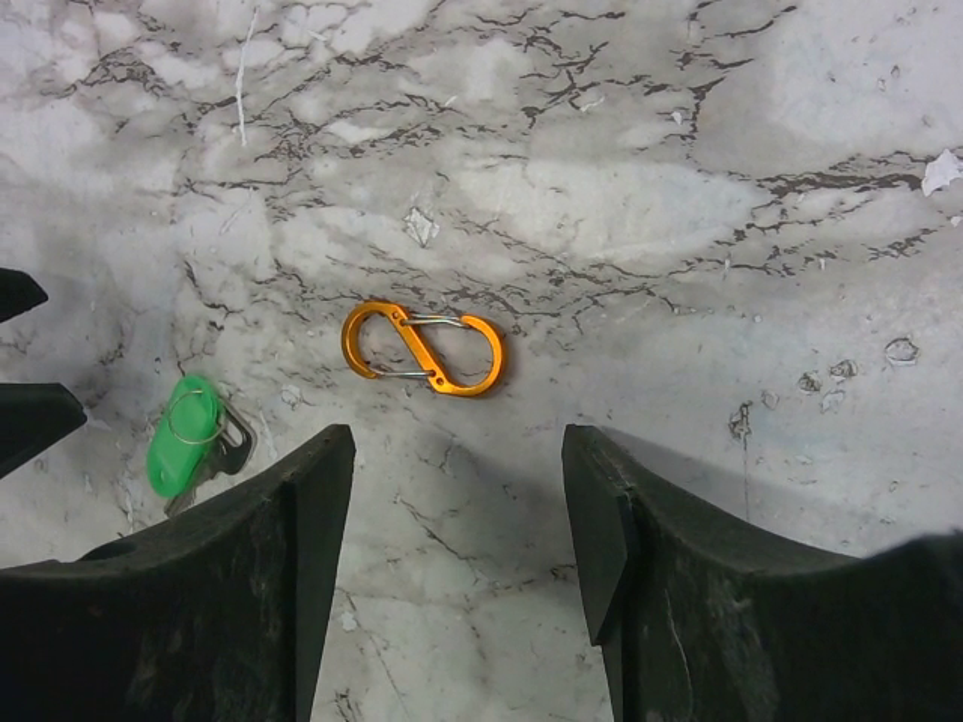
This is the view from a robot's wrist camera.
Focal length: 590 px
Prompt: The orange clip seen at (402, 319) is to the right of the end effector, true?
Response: No

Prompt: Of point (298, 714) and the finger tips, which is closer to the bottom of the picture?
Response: Point (298, 714) is nearer the bottom of the picture than the finger tips.

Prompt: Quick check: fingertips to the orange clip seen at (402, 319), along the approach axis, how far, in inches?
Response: 1.4 inches ahead.

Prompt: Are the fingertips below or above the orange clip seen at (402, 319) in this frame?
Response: In the frame, the fingertips are below the orange clip seen at (402, 319).

